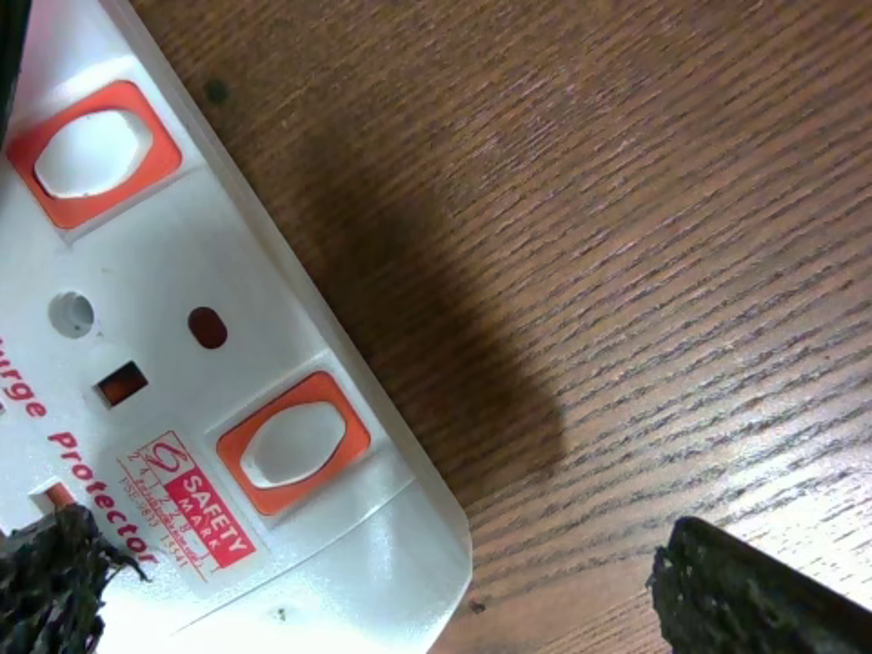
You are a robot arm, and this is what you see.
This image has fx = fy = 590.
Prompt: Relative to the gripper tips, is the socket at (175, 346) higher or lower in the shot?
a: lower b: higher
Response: b

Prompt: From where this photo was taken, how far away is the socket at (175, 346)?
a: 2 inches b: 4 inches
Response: b

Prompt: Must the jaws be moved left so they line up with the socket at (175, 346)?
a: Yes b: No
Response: a

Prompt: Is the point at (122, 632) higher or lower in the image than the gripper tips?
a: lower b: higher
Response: a

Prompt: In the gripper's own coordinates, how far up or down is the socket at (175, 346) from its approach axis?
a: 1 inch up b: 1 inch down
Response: a

